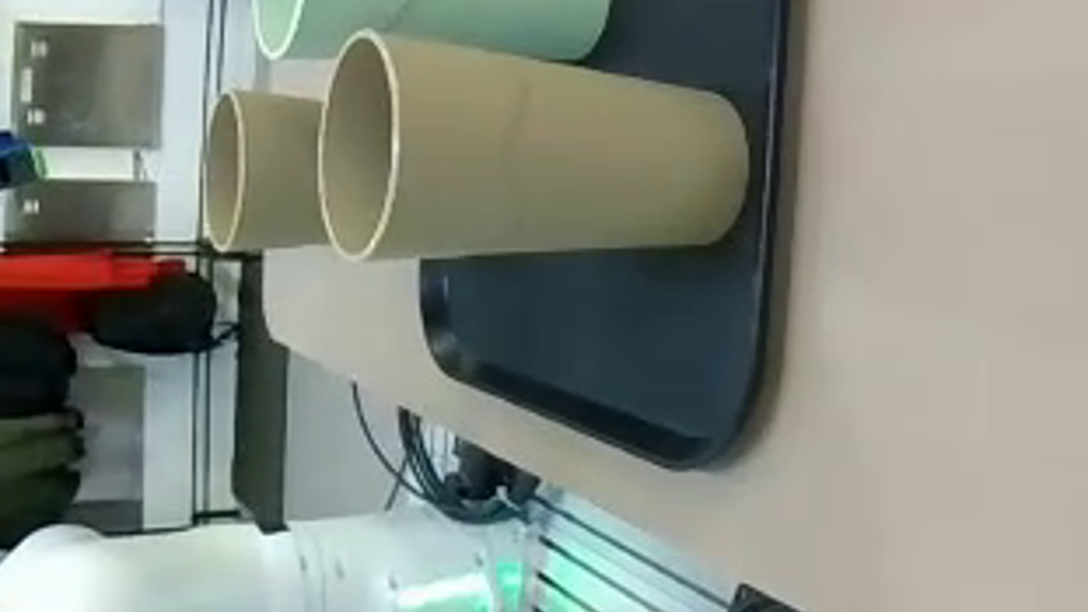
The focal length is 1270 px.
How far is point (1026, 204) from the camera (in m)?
0.375
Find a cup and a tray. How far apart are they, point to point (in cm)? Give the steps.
Cup: pixel (456, 148), depth: about 43.5 cm
Tray: pixel (634, 344), depth: about 58.6 cm
Gap across the image: about 10.1 cm
Depth gap = 58.6 - 43.5 = 15.1 cm
Straight-line distance = sqrt(gap across the image^2 + depth gap^2) = sqrt(10.1^2 + 15.1^2) = 18.2 cm
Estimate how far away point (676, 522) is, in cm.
56.0
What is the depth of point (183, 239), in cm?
433.1
